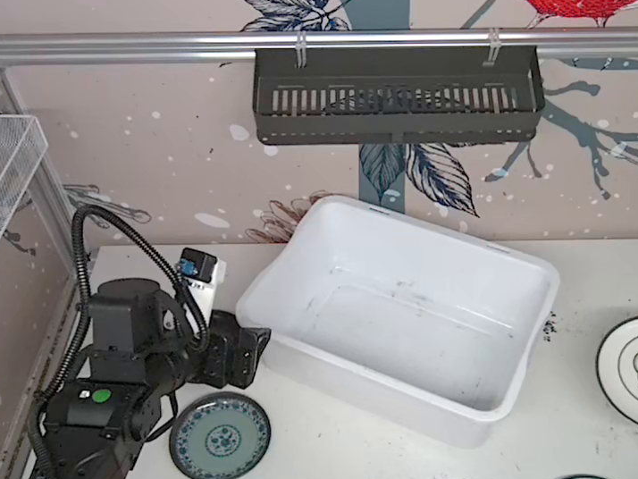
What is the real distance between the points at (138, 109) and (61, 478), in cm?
72.5
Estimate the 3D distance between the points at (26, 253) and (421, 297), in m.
0.69
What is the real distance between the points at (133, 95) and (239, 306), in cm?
39.1
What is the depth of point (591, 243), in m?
1.26
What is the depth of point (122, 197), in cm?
118.9
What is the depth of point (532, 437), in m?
0.97
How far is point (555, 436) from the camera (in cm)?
97.8
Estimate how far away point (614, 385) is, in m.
0.92
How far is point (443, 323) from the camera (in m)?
1.13
